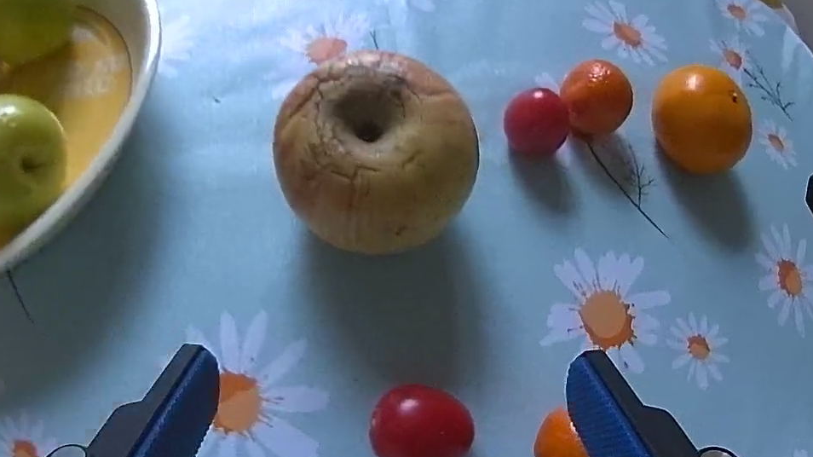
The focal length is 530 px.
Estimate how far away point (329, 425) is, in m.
0.174
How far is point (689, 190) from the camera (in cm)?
24.8
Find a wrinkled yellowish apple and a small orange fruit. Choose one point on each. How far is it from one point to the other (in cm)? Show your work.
Wrinkled yellowish apple: pixel (376, 151), depth ≈ 16.2 cm
Small orange fruit: pixel (557, 456), depth ≈ 15.7 cm
Offset across the image ≈ 11.7 cm
Depth offset = 16.2 − 15.7 = 0.5 cm
Distance = √(offset across the image² + depth offset²) = √(11.7² + 0.5²) = 11.7 cm
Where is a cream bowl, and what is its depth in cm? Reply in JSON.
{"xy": [127, 128], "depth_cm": 17.6}
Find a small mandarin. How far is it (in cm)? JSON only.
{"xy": [597, 95], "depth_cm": 22.8}
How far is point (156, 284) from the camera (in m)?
0.187
